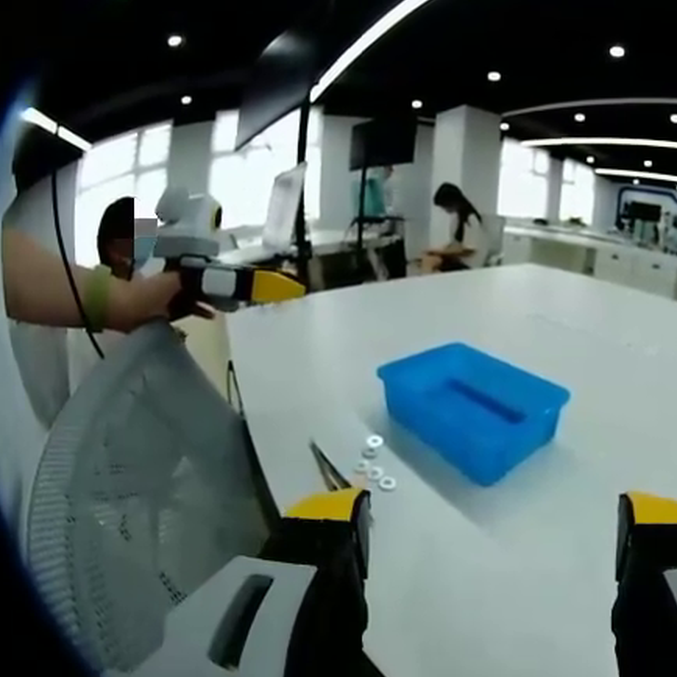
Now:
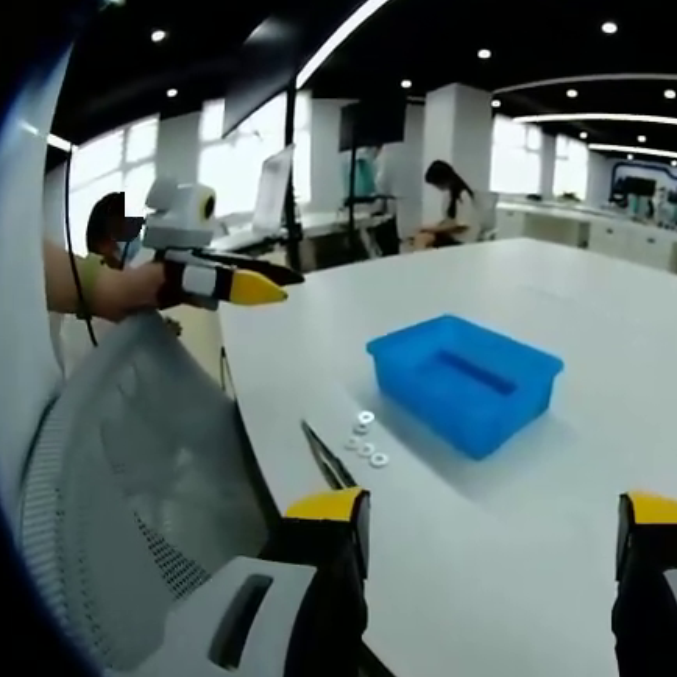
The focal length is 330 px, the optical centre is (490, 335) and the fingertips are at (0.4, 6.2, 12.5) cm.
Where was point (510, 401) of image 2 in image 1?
[518, 430]
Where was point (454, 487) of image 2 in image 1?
[462, 512]
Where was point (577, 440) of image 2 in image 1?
[584, 468]
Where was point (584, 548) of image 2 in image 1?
[587, 572]
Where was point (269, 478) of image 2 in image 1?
[274, 492]
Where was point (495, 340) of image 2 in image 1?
[503, 369]
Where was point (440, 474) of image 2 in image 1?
[448, 499]
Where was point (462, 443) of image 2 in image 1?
[470, 469]
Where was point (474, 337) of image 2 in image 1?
[483, 366]
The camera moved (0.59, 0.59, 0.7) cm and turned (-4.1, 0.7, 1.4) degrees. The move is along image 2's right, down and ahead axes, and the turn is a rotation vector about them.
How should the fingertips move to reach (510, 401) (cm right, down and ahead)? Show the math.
Same point in image 1: (518, 430)
Lens distortion: small
With the camera's turn undone = (518, 430) rotated by (4.1, -0.7, -1.4) degrees = (515, 404)
Disparity in x = 515 - 510 = 5 px, too small to triangulate
Estimated depth ~ 25.3 cm
Right of the camera = (x - centre x) * depth / focal length = (510 - 490) * 25.3 / 330 = 1.5 cm
Down from the camera = (y - centre y) * depth / focal length = (401 - 335) * 25.3 / 330 = 5.1 cm
Offset = (right, down, depth) - fingertips = (1.5, 5.1, 25.3) - (0.4, 6.2, 12.5) = (1.1, -1.1, 12.8) cm
Between the fingers? no
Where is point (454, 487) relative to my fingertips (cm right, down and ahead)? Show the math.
Same point in image 1: (462, 512)
Lens distortion: too large to triangulate
Estimated depth ~ 23.4 cm
Right of the camera ~ -2.8 cm
Down from the camera ~ 11.6 cm
Offset = (right, down, depth) - fingertips = (-2.8, 11.6, 23.4) - (0.4, 6.2, 12.5) = (-3.2, 5.4, 10.9) cm
Between the fingers? no
